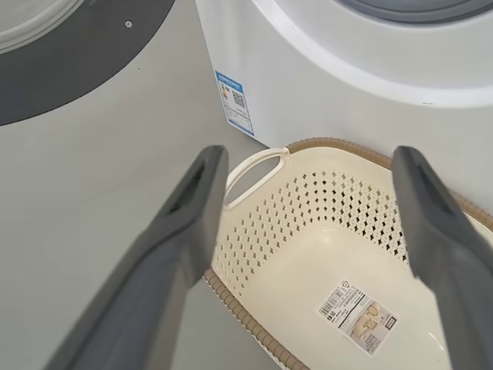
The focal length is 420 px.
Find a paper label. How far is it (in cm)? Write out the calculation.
Position in the image: (355, 314)
Edges: (331, 292), (385, 339)
Apparent size = √((385 − 331)² + (339 − 292)²) = 72 px
Actual size ≈ 8.0 cm
Depth = focal length × actual size ÷ apparent size = 420 × 8.0 ÷ 72 = 46.7 cm
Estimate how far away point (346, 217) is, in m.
0.572
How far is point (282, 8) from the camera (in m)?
0.508
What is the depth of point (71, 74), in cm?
44.5
